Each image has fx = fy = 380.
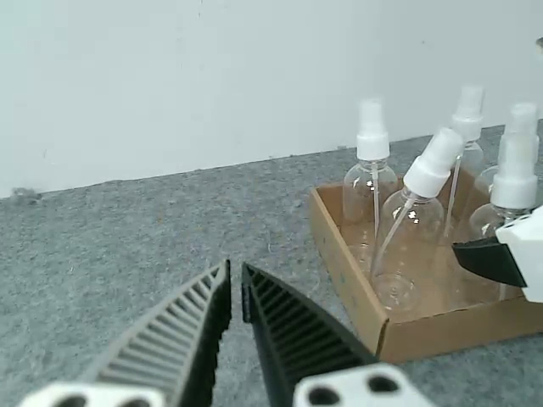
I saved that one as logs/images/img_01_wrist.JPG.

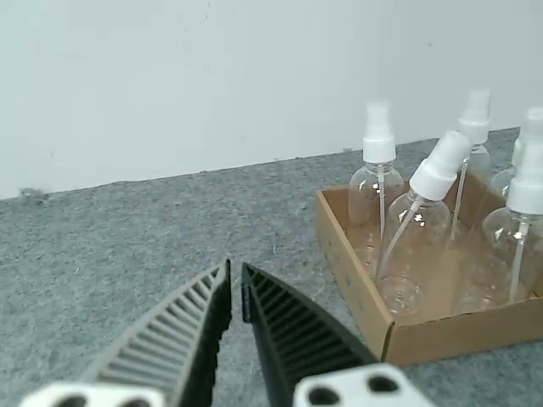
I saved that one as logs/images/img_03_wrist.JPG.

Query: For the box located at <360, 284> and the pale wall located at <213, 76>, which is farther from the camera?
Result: The pale wall
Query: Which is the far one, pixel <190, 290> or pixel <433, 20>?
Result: Pixel <433, 20>
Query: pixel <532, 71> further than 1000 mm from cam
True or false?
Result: False
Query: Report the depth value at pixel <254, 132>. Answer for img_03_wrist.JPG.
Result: 455 mm
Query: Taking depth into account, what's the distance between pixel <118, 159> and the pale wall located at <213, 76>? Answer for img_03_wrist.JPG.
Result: 145 mm
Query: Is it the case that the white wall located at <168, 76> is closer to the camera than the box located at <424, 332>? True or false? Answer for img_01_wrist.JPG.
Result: False
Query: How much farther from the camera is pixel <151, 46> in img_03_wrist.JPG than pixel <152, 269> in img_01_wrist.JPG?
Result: 78 mm
